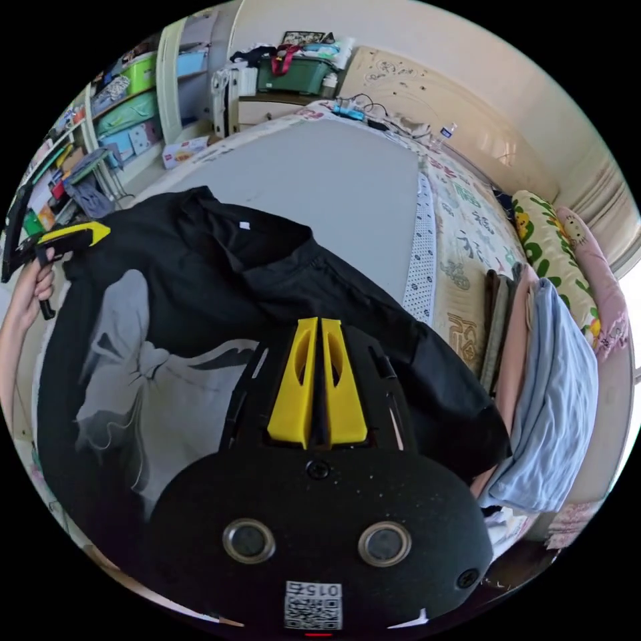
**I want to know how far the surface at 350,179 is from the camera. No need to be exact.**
40 cm

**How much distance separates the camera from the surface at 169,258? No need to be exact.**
22 cm

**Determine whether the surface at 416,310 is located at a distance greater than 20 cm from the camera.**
Yes

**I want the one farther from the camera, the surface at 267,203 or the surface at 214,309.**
The surface at 267,203

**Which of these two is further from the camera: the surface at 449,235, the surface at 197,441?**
The surface at 449,235

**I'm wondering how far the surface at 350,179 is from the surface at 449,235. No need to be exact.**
31 cm

